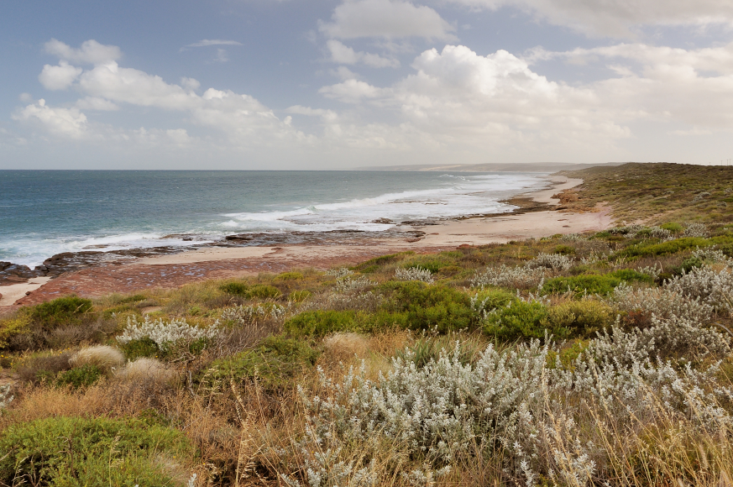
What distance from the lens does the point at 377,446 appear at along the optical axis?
8.19 feet

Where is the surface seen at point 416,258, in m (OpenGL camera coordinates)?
(2.15, -0.64, -17.55)

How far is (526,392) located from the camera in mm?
2934

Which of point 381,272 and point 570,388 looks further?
point 381,272

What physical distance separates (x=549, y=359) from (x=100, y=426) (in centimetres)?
381

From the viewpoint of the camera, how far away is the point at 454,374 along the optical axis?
320 centimetres

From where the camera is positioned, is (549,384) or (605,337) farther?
(605,337)

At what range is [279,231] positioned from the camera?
1414 inches

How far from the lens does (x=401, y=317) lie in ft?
20.6

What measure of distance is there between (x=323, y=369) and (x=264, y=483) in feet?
5.42

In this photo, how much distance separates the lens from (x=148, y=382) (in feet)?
14.1

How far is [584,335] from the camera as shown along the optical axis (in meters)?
5.14

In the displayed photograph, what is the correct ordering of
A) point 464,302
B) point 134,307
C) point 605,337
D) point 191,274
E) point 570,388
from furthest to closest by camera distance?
point 191,274, point 134,307, point 464,302, point 605,337, point 570,388

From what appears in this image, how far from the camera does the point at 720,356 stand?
12.7 feet

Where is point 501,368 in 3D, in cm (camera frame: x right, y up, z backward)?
(103, -95, -310)

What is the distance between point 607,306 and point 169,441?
5.45 metres

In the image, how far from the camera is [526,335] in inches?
203

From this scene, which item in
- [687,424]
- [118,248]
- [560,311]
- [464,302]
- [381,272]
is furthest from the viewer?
[118,248]

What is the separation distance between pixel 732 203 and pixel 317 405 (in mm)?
33010

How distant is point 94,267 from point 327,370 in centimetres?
2337

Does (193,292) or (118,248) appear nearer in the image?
(193,292)

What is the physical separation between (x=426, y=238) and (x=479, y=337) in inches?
979

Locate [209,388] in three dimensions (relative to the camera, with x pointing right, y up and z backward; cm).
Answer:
(-142, -132, -380)
